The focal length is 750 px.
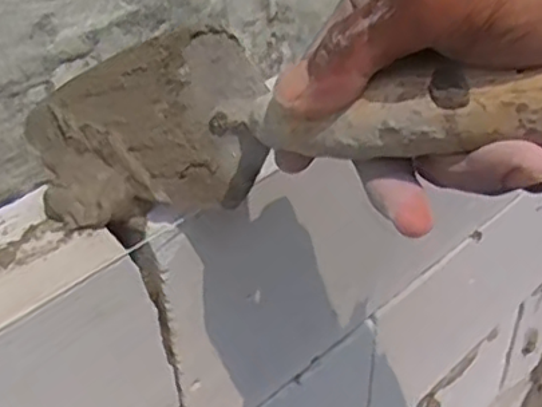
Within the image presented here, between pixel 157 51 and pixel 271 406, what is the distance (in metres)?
0.29

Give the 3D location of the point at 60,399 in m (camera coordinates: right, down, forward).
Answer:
(-0.104, 0.097, 0.376)

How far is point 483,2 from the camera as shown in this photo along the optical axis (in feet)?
0.70

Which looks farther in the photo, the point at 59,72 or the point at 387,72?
the point at 59,72

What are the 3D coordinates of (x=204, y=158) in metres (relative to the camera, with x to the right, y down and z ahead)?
(-0.031, -0.021, 0.355)

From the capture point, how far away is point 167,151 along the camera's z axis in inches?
14.19

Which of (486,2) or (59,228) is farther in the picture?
(59,228)

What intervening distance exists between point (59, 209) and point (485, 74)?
0.22 meters

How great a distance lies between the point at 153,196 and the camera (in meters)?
0.37

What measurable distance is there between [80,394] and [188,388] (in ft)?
0.27

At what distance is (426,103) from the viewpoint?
0.805 ft

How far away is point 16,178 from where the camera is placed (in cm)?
43.1

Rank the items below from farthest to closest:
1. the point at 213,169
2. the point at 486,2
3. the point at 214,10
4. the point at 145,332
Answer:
the point at 214,10, the point at 145,332, the point at 213,169, the point at 486,2

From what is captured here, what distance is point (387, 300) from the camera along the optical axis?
597 millimetres

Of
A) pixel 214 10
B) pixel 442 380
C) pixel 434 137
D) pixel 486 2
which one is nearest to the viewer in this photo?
pixel 486 2

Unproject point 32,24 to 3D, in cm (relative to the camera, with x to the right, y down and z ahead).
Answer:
(-12.3, -9.2, 39.3)

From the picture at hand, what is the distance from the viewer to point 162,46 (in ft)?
1.16

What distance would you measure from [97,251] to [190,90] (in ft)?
0.29

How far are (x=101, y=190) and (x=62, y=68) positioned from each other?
0.298 feet

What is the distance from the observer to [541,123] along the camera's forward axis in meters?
0.23

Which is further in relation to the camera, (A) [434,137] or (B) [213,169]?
(B) [213,169]

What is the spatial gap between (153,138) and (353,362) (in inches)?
12.34

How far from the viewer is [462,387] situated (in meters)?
0.87
